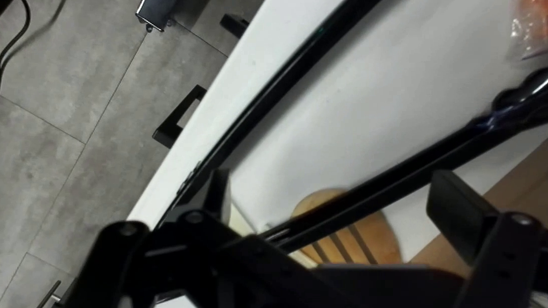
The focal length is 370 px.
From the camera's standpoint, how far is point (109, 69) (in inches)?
40.20

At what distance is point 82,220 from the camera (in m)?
1.179

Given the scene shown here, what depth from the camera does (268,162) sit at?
0.210 meters

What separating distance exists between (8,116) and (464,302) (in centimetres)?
128.2

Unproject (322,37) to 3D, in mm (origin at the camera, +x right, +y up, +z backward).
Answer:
(23, 55, -175)

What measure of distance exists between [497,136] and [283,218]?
0.121 metres

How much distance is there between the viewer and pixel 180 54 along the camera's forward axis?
1.014 metres

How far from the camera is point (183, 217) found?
114 millimetres

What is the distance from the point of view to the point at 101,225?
1.187m

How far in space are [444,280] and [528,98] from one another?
0.465 ft

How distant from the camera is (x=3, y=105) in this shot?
3.414 ft

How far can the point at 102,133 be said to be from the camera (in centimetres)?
108.4

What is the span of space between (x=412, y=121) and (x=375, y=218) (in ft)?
0.199

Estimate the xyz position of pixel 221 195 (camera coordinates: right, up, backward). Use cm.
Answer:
(-1.9, -1.5, -13.2)

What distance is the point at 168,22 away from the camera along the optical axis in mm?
984

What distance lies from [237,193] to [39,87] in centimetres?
106.4

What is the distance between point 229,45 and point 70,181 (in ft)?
2.140

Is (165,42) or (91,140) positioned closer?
(165,42)

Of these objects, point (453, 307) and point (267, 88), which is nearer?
point (453, 307)

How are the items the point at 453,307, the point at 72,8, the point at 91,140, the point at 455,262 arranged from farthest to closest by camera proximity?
the point at 91,140
the point at 72,8
the point at 455,262
the point at 453,307

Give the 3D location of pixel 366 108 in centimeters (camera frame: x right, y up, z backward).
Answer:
(5.0, 2.5, -20.2)

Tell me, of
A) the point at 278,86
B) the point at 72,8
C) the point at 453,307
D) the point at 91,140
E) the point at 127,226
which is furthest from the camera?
the point at 91,140

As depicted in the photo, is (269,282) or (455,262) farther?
(455,262)
